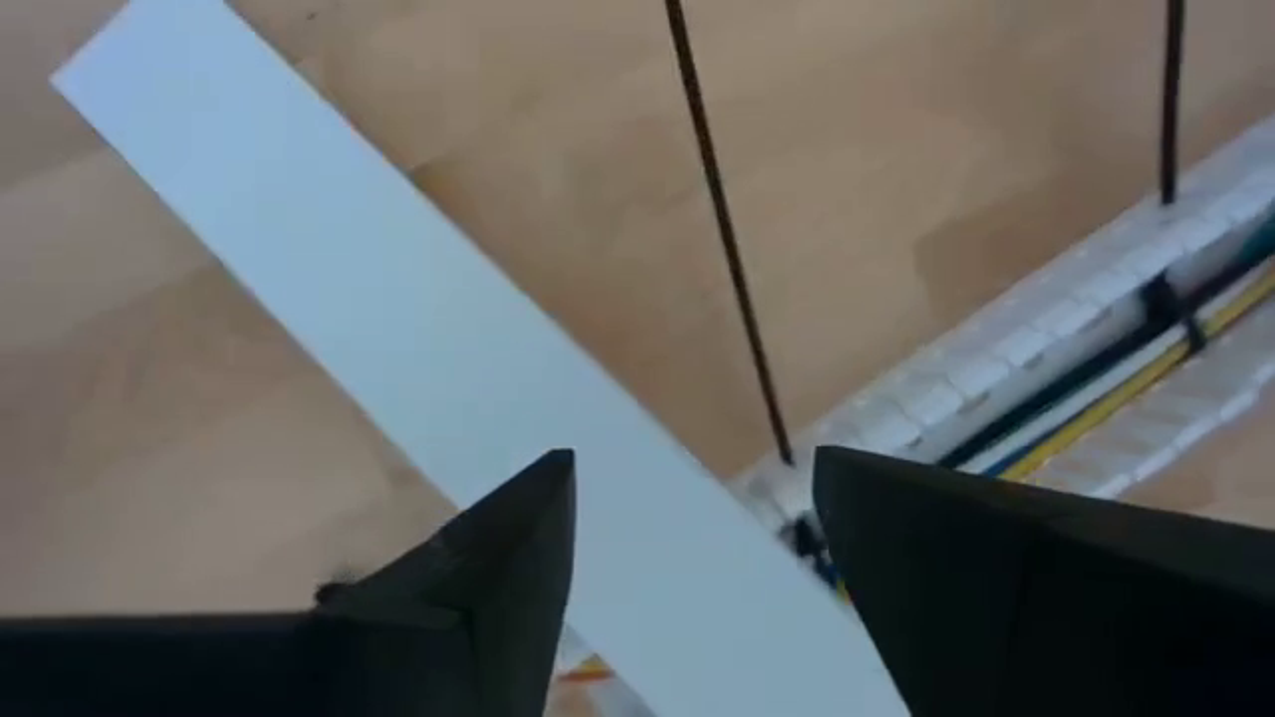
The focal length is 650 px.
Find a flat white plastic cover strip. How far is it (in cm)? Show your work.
Location: (429, 379)
Edges: (412, 465), (551, 322)
Apparent size = √((551 − 412)² + (465 − 322)²) = 199 px
Real size ≈ 5.5 cm
Depth = focal length × real size ÷ apparent size = 650 × 5.5 ÷ 199 = 18.0 cm
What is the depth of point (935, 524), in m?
0.076
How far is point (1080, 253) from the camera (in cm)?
20.4
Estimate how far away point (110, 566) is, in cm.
19.6
